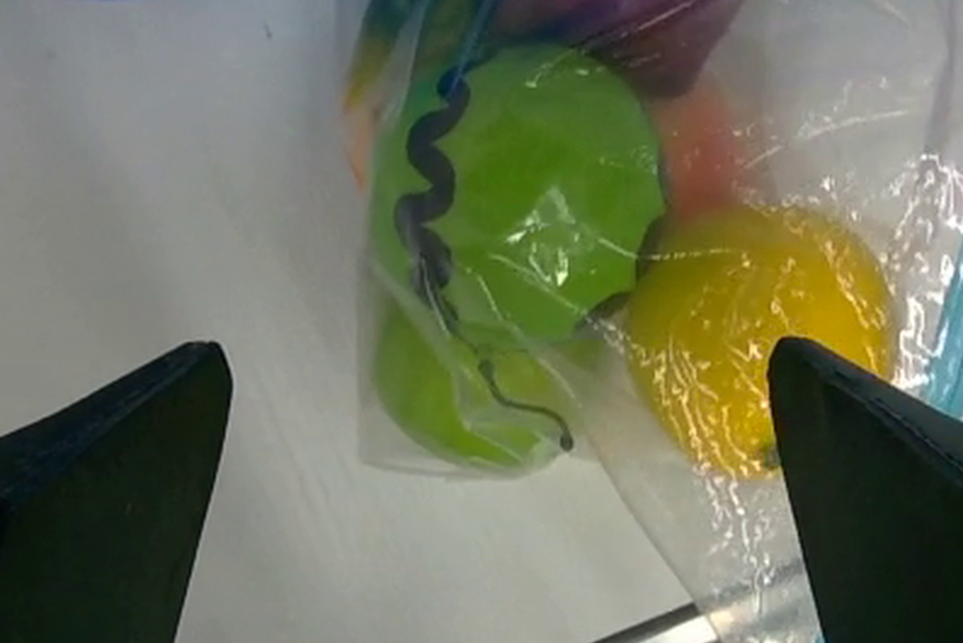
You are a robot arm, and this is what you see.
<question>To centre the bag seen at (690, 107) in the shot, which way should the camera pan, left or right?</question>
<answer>right</answer>
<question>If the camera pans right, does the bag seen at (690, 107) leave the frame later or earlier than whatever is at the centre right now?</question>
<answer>later</answer>
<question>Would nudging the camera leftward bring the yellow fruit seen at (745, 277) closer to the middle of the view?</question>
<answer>no</answer>
